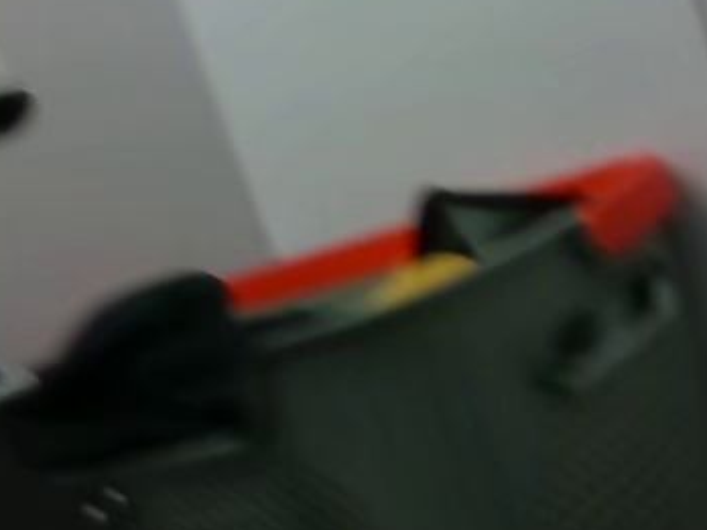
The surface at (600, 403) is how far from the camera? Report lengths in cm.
The surface at (600, 403) sits about 51.8 centimetres away.
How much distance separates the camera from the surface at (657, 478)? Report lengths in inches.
Maybe 21.3 inches.
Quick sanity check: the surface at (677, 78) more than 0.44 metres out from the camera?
yes
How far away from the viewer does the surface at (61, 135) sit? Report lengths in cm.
80.1 centimetres.
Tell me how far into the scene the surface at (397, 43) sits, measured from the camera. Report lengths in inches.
About 27.8 inches from the camera.
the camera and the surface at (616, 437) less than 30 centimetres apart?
no
